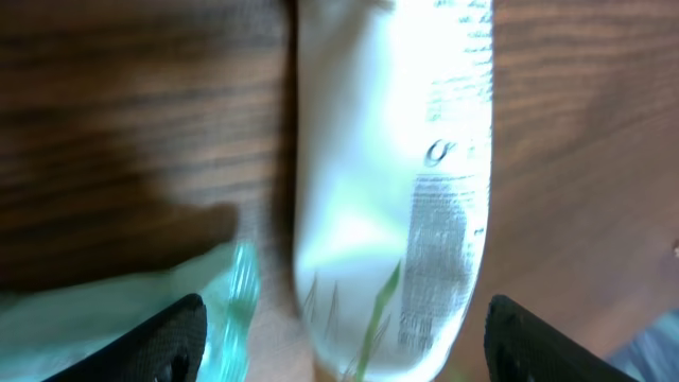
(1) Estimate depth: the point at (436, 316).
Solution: 99 mm.
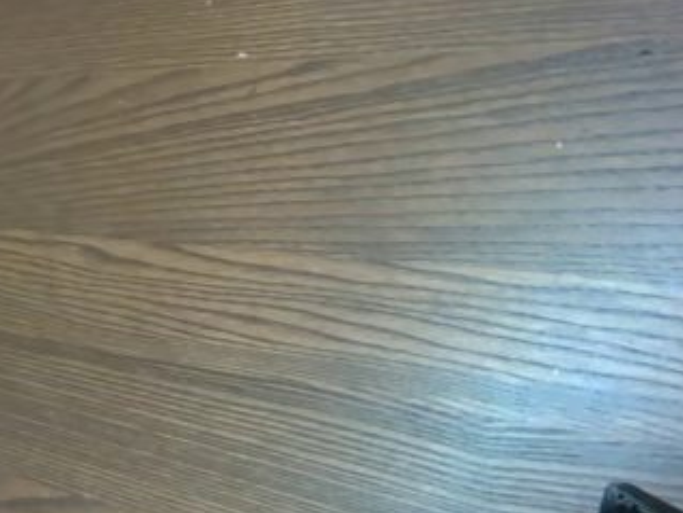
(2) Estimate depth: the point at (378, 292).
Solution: 381 mm.
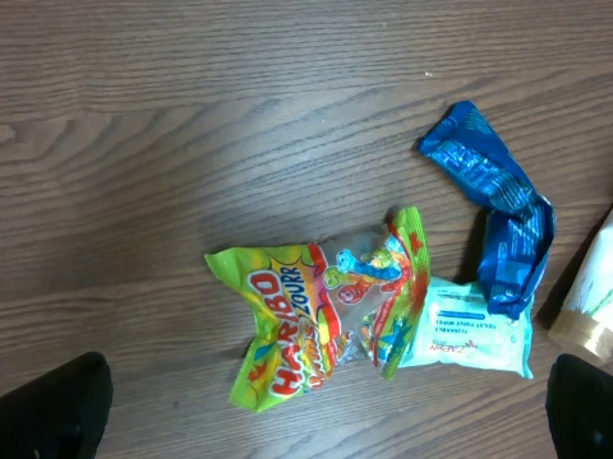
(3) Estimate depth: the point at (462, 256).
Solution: 362 mm.
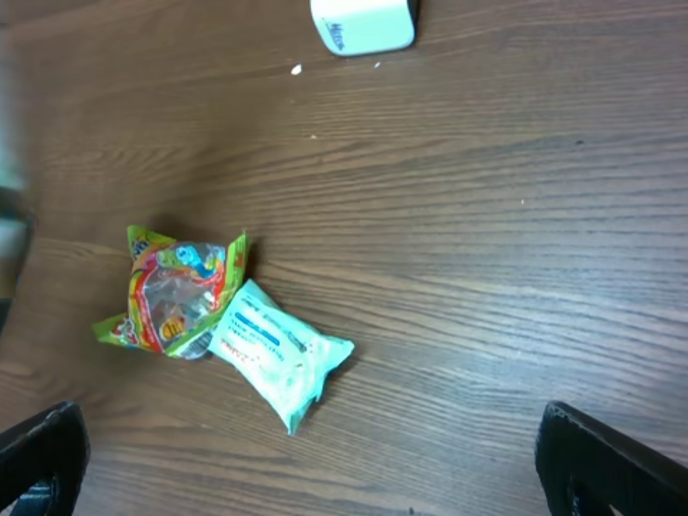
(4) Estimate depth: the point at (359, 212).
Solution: 415 mm.
